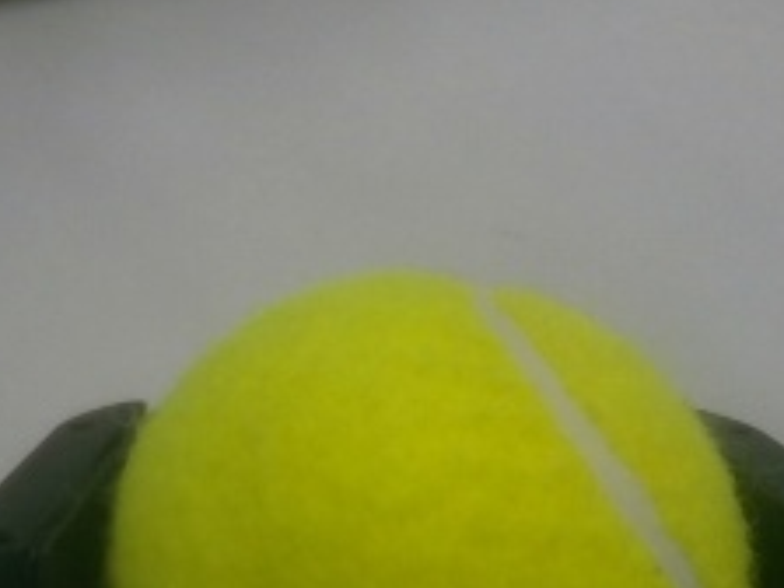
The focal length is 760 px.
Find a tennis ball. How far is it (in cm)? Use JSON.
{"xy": [428, 575], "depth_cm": 5.6}
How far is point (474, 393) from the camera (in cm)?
6.1
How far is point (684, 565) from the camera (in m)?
0.061
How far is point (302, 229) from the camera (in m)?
0.167
